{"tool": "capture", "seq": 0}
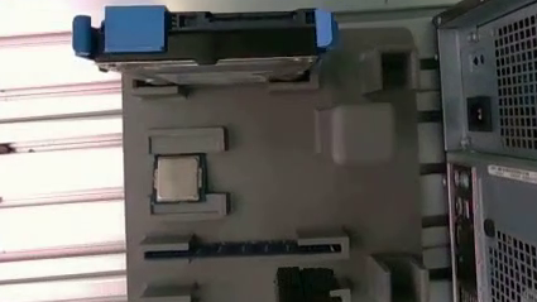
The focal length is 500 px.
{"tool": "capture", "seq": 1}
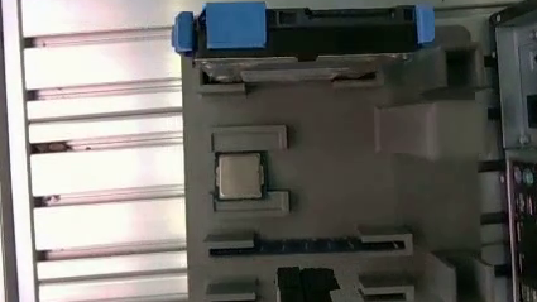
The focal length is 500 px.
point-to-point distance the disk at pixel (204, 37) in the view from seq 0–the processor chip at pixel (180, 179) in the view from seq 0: 16 cm.
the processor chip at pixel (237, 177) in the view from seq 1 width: 3 cm.
